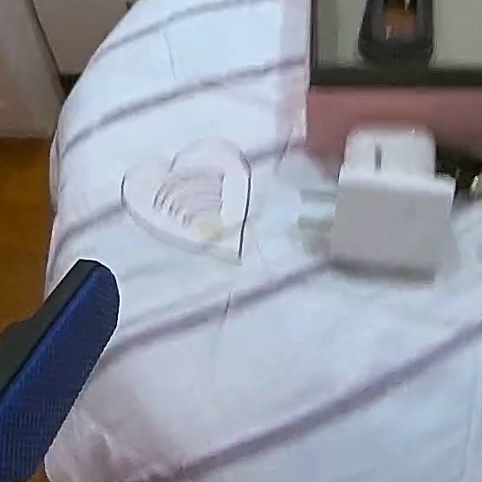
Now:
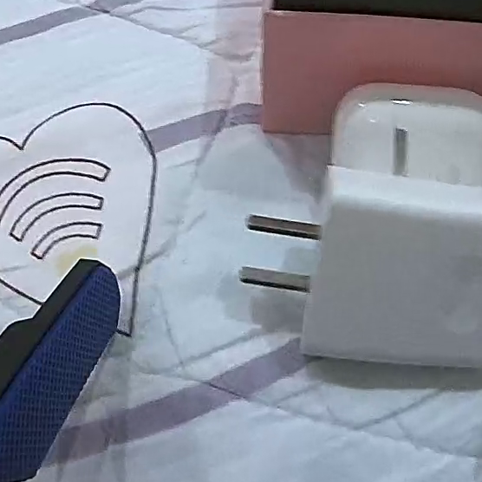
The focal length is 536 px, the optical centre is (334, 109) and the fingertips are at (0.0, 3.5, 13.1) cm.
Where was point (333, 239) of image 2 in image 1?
[340, 196]
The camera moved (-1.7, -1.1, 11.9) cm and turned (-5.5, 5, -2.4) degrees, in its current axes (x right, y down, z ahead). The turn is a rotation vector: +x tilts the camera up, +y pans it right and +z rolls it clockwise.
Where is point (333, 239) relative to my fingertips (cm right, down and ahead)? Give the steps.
Match in image 1: (340, 196)
Lens distortion: small
Without the rotation = (340, 196) rotated by (5.5, -5, 2.4) degrees = (291, 143)
Shift in y = 143 − 239 = -96 px
Pixels from centre = 143 − 109 = 34 px
Depth = (focal length × move down − pixels from centre × move ahead) ÷ shift = (536 × (-1.1) − 34 × 11.9) ÷ (-96) = (-589.6 − 404.6) ÷ (-96) = -994.2 ÷ (-96) = 10.4 cm
Right of the camera = (x − centre x) × depth ÷ focal length = (333 − 334) × 10.4 ÷ 536 = 0.0 cm
Down from the camera = (y − centre y) × depth ÷ focal length = (239 − 109) × 10.4 ÷ 536 = 2.5 cm
Offset = (right, down, depth) − fingertips = (0.0, 2.5, 10.4) − (0.0, 3.5, 13.1) = (0.0, -1.0, -2.7) cm
Between the fingers? maybe
